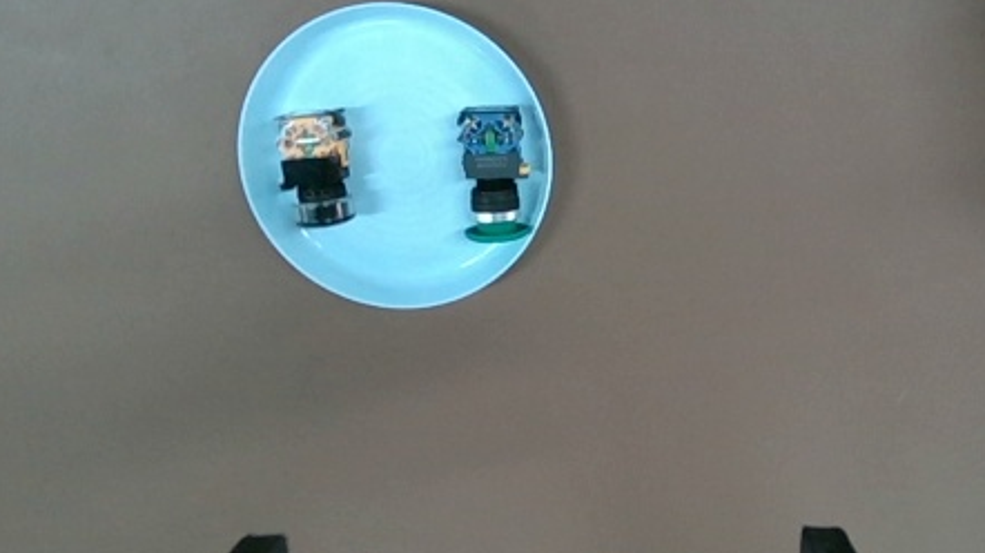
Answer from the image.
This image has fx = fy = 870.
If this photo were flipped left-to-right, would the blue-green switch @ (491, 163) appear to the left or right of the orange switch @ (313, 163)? Left.
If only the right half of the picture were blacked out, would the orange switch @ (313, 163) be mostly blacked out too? No.
